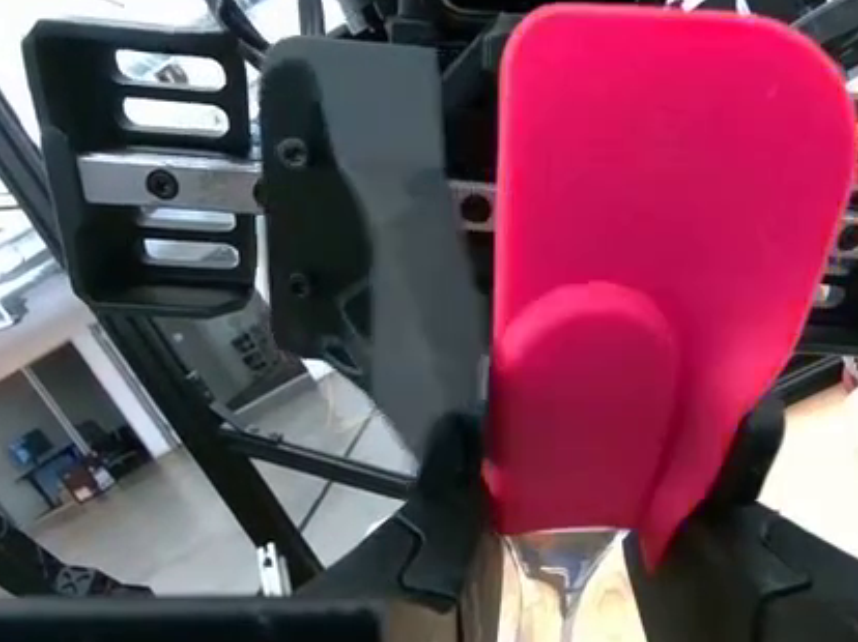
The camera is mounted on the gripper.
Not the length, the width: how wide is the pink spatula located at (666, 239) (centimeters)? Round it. I'd estimate 3 centimeters.
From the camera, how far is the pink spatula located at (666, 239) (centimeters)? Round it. Roughly 6 centimeters.
